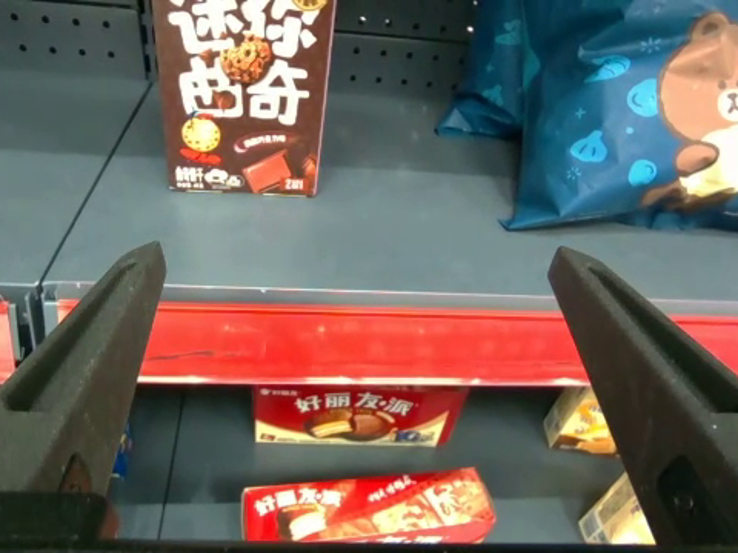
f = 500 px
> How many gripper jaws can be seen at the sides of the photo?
There are two gripper jaws, one on each side.
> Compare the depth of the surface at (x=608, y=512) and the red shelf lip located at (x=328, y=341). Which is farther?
the surface at (x=608, y=512)
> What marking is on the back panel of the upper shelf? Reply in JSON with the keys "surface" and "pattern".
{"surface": "back panel of the upper shelf", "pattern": "rows of small round holes"}
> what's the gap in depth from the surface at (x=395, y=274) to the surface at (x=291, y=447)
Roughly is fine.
about 379 mm
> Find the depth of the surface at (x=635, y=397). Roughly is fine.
about 95 mm
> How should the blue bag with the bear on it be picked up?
Grip it gently and lift slowly, since the soft bag could be crushed or torn if squeezed hard.
